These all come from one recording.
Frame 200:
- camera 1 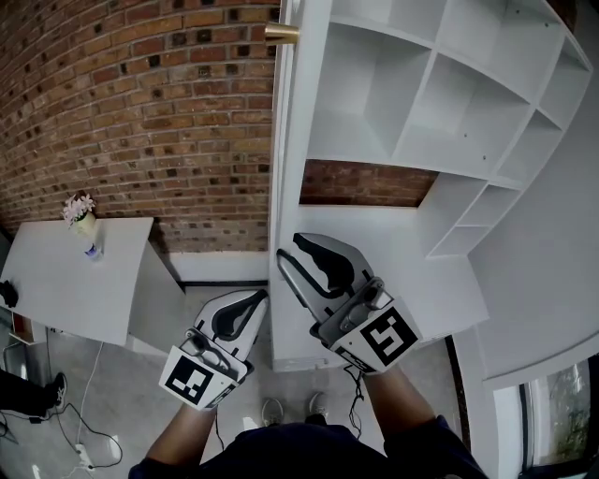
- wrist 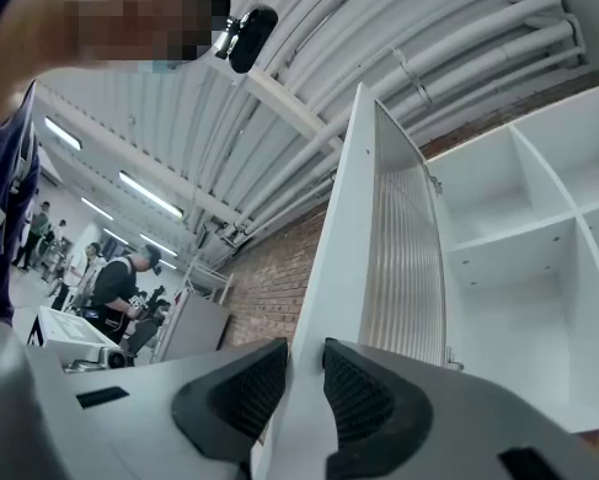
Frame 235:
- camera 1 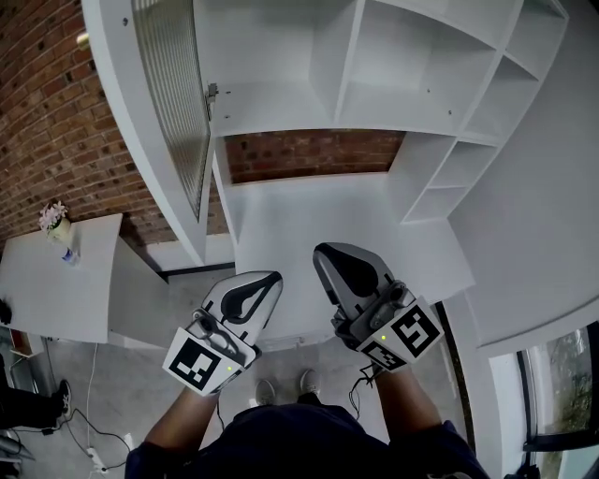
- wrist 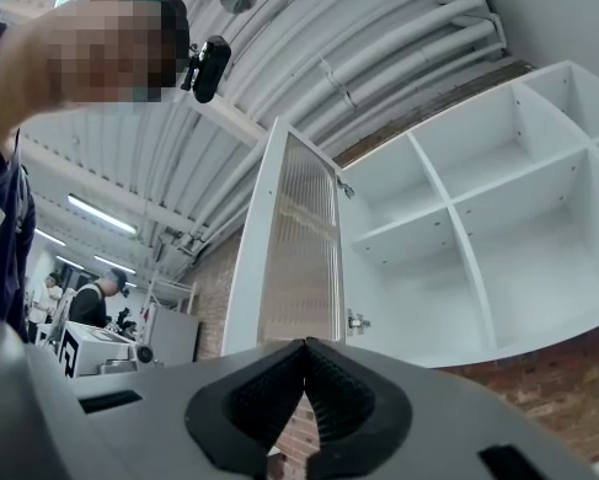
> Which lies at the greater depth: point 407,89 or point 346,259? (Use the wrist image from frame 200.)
point 407,89
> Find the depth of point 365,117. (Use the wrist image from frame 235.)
0.99 metres
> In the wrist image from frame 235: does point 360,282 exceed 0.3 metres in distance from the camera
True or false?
true
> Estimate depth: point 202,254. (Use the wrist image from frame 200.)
3.99 metres
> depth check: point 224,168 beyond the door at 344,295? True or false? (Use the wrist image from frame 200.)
true
